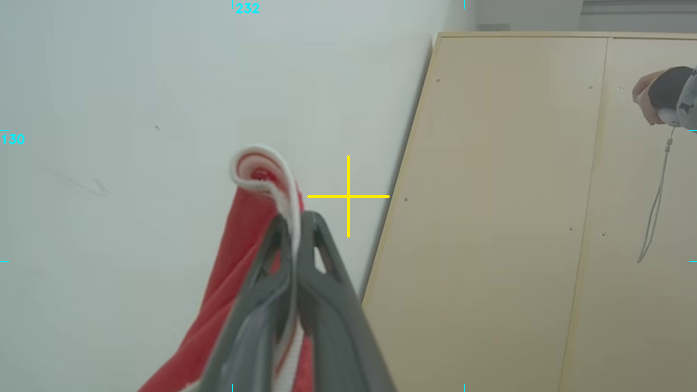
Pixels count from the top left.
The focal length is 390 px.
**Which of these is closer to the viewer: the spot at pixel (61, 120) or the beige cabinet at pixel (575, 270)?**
the spot at pixel (61, 120)

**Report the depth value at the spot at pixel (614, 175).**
roughly 90.8 centimeters

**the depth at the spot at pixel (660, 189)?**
roughly 87.1 centimeters

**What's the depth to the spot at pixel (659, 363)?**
roughly 73.7 centimeters

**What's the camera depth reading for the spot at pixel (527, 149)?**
roughly 97.6 centimeters

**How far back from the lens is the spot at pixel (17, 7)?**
roughly 23.8 centimeters

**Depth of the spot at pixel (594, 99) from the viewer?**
roughly 99.3 centimeters

